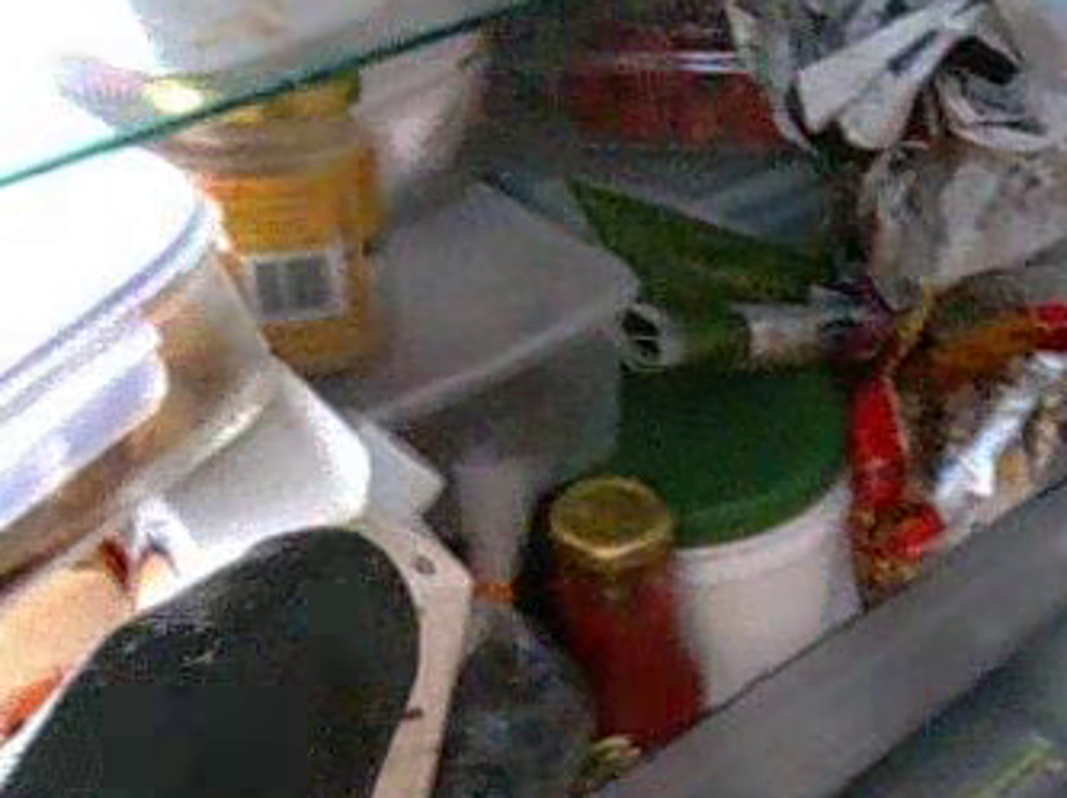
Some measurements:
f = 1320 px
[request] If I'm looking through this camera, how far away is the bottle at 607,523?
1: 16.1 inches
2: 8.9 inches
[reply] 1: 16.1 inches
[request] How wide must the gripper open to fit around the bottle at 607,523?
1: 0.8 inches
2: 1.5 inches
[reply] 2: 1.5 inches
